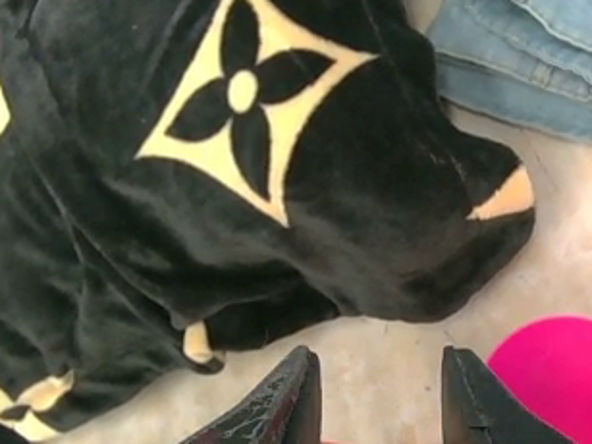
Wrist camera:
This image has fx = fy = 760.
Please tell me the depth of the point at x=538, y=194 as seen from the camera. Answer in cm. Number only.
52.4
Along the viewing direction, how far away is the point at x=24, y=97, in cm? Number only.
52.3
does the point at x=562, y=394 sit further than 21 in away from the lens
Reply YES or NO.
NO
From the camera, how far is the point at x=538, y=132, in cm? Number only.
53.3
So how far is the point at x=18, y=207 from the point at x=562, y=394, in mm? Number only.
376
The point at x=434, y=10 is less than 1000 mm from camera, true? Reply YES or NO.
YES
